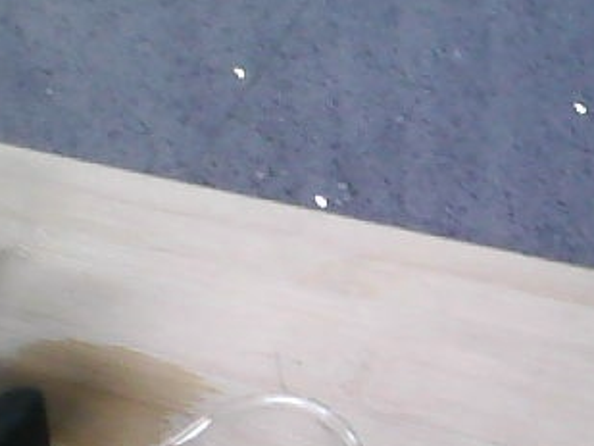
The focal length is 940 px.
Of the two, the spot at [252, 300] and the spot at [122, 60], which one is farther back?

spot at [122, 60]

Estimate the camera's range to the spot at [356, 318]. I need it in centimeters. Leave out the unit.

32.2

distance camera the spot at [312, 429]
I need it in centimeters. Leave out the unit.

22.9

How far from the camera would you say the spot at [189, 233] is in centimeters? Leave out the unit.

36.2

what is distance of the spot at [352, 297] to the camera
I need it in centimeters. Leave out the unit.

32.8

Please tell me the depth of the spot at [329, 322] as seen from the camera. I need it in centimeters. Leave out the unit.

32.2

